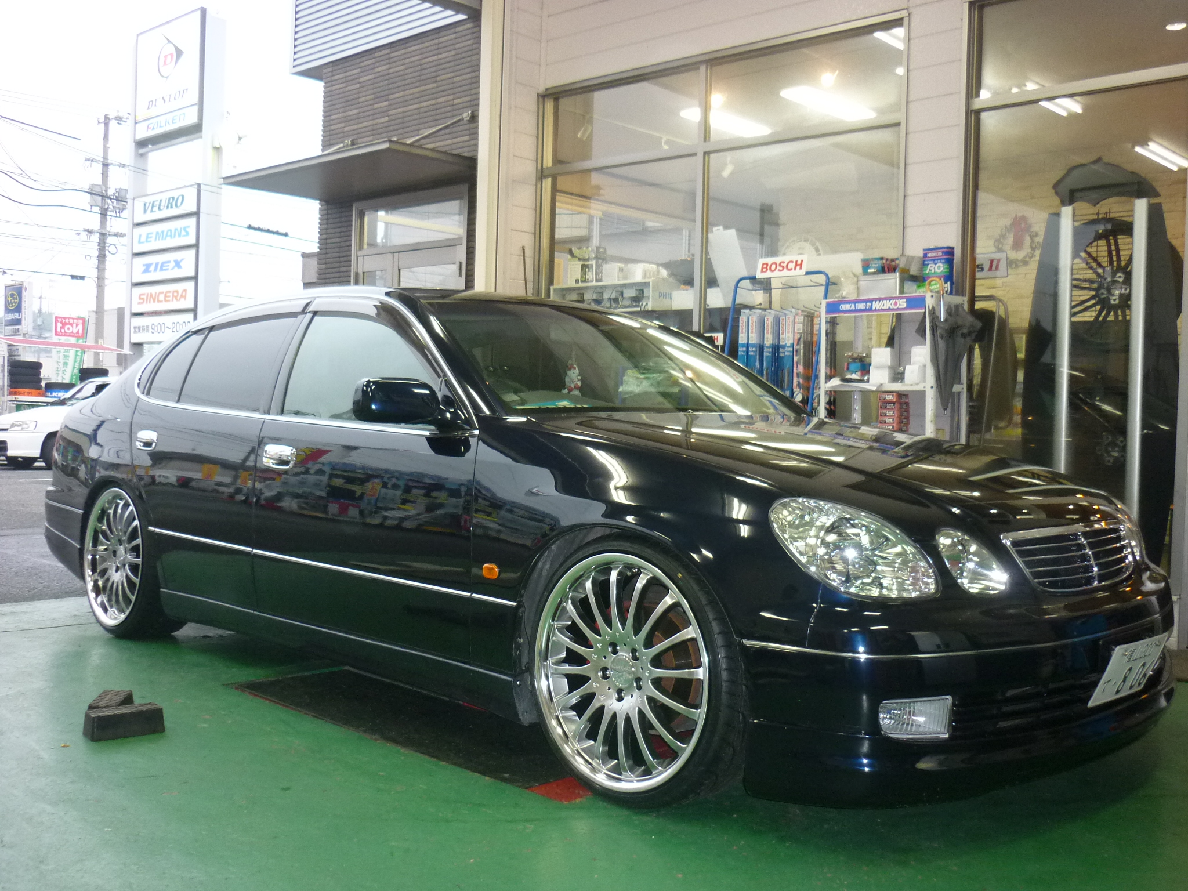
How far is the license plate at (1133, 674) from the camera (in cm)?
273.6
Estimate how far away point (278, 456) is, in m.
3.69
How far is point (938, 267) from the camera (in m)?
4.59
